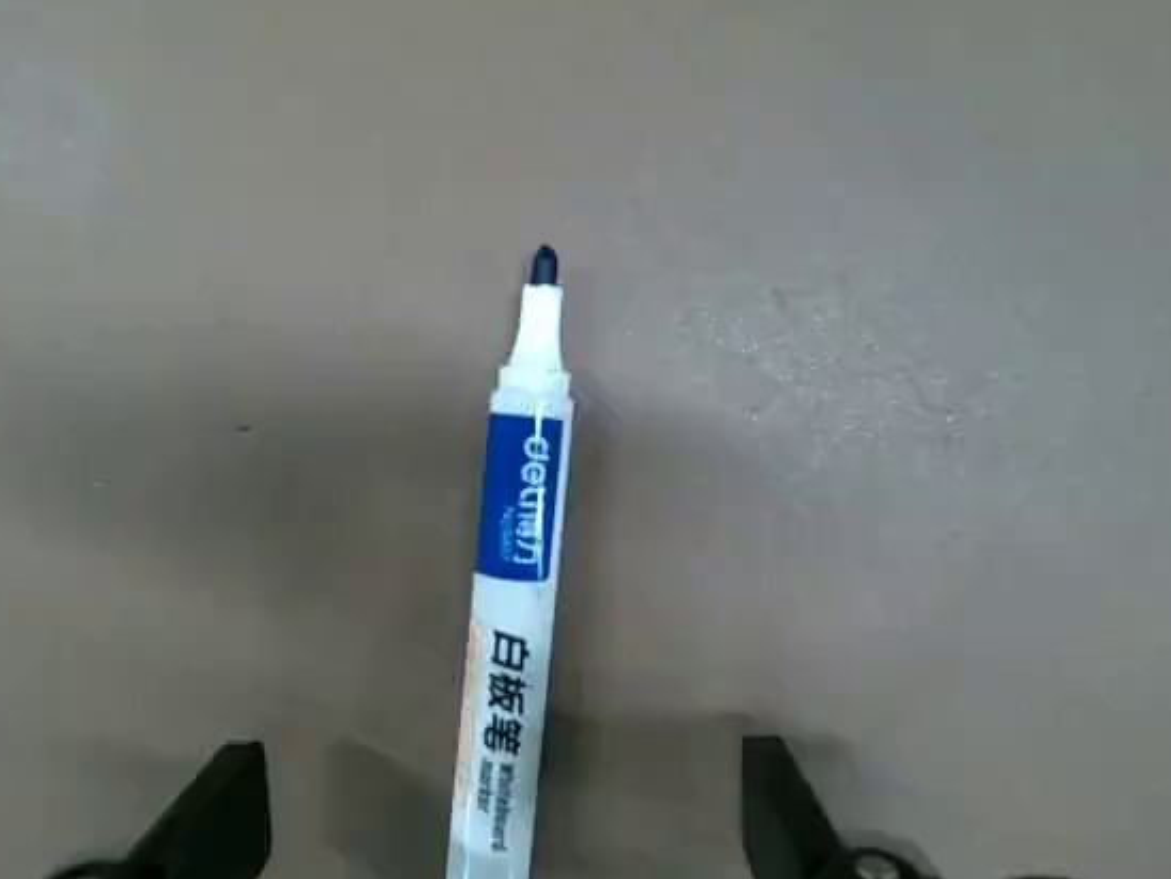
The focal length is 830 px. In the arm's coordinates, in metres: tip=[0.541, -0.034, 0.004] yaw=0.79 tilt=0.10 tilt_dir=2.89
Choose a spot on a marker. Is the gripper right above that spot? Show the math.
Marker: at (512, 606)
Going straight down, the gripper lands at: (512, 747)
Gap right in the image ≈ 0.002 m
Gap up in the image ≈ 0.029 m
Image right, in the arm's axes = (cos(yaw), sin(yaw)) = (cos(0.79), sin(0.79)) = (0.704, 0.710)
Image up, in the arm's axes = (-sin(yaw), cos(yaw)) = (-0.710, 0.704)
Move = gap right · image right + gap up · image up = 0.002 · (0.704, 0.710) + 0.029 · (-0.710, 0.704) = (-0.019, 0.022) m
New position = tip + move = (0.541, -0.034) + (-0.019, 0.022) = (0.522, -0.012) m
Distance to move = √((-0.019)² + 0.022²) = 0.029 m
Lined up (within 0.02 m)? 0.029 ≥ 0.02, so no
